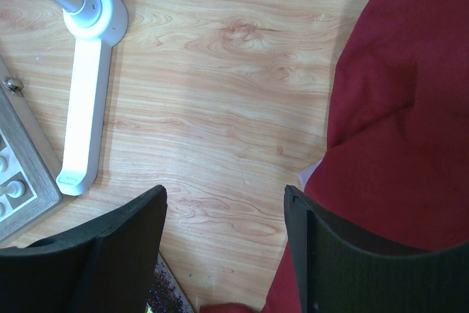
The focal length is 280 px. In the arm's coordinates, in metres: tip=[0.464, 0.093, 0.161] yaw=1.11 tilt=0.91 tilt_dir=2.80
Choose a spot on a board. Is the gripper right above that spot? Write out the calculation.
Board: at (26, 150)
Going straight down, the gripper lands at: (251, 178)
Offset right in the image: about -0.236 m
Offset up in the image: about 0.029 m
Image right, in the arm's axes = (cos(yaw), sin(yaw)) = (cos(1.11), sin(1.11)) = (0.445, 0.896)
Image up, in the arm's axes = (-sin(yaw), cos(yaw)) = (-0.896, 0.445)
Move = offset right * image right + offset up * image up = -0.236 * (0.445, 0.896) + 0.029 * (-0.896, 0.445) = (-0.131, -0.199) m
Target = tip + move = (0.464, 0.093) + (-0.131, -0.199) = (0.333, -0.106) m
Length of the move = sqrt((-0.131)^2 + (-0.199)^2) = 0.238 m
Lined up (within 0.02 m)? 0.238 >= 0.02, so no
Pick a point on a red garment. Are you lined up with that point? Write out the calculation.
Red garment: at (413, 176)
Going straight down, the gripper lands at: (251, 178)
Offset right in the image: about 0.122 m
Offset up in the image: about 0.006 m
Image right, in the arm's axes = (cos(yaw), sin(yaw)) = (cos(1.11), sin(1.11)) = (0.445, 0.896)
Image up, in the arm's axes = (-sin(yaw), cos(yaw)) = (-0.896, 0.445)
Move = offset right * image right + offset up * image up = 0.122 * (0.445, 0.896) + 0.006 * (-0.896, 0.445) = (0.049, 0.112) m
Target = tip + move = (0.464, 0.093) + (0.049, 0.112) = (0.513, 0.205) m
Length of the move = sqrt(0.049^2 + 0.112^2) = 0.122 m
Lined up (within 0.02 m)? 0.122 >= 0.02, so no
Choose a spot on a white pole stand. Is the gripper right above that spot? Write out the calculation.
White pole stand: at (97, 24)
Going straight down, the gripper lands at: (251, 178)
Offset right in the image: about -0.148 m
Offset up in the image: about 0.152 m
Image right, in the arm's axes = (cos(yaw), sin(yaw)) = (cos(1.11), sin(1.11)) = (0.445, 0.896)
Image up, in the arm's axes = (-sin(yaw), cos(yaw)) = (-0.896, 0.445)
Move = offset right * image right + offset up * image up = -0.148 * (0.445, 0.896) + 0.152 * (-0.896, 0.445) = (-0.202, -0.065) m
Target = tip + move = (0.464, 0.093) + (-0.202, -0.065) = (0.262, 0.028) m
Length of the move = sqrt((-0.202)^2 + (-0.065)^2) = 0.212 m
Lined up (within 0.02 m)? 0.212 >= 0.02, so no
